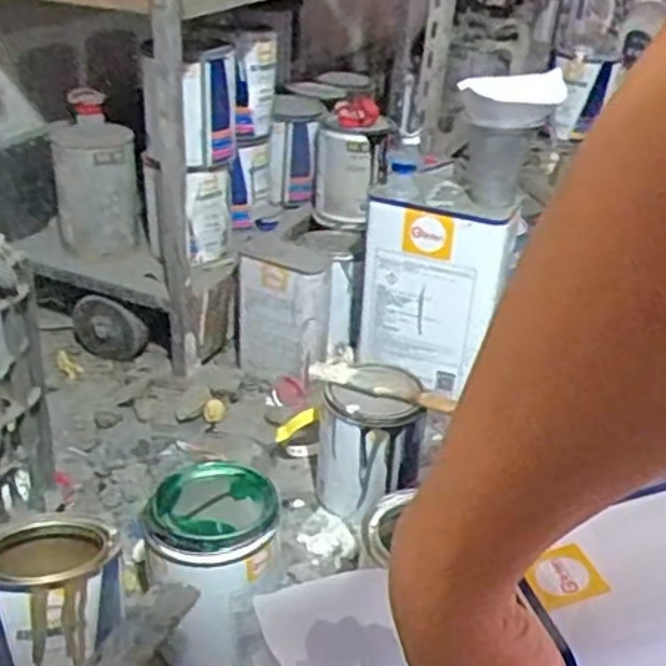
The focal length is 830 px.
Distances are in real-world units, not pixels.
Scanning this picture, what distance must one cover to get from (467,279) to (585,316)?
714mm

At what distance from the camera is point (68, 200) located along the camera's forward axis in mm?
1032

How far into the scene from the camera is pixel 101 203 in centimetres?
102.4

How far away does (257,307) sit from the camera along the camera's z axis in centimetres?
102.3

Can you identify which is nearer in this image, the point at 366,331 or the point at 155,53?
the point at 155,53

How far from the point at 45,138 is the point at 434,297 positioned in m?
0.527

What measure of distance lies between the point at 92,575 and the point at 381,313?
54.1 cm

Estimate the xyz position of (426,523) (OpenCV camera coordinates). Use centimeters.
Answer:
(3.4, 7.0, 30.3)

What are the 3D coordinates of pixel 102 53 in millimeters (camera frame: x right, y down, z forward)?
(-310, -375, 1131)

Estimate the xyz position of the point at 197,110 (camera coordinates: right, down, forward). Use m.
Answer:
(-0.162, -0.266, 1.002)

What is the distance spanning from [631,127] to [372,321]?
31.42 inches

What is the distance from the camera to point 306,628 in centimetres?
57.7

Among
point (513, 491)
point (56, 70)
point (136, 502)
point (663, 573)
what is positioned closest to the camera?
point (513, 491)

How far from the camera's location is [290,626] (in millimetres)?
574

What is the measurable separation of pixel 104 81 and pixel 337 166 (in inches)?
13.80

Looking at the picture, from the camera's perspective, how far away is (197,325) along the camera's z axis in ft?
3.326

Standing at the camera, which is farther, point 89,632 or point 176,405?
point 176,405

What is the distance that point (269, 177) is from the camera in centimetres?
119.2

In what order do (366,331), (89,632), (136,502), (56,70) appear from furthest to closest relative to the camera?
(56,70)
(366,331)
(136,502)
(89,632)

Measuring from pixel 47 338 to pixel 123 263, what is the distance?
0.191 meters

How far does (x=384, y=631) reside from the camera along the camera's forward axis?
0.588 metres

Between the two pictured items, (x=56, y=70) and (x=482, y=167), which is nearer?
(x=482, y=167)

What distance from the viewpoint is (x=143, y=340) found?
111.0cm
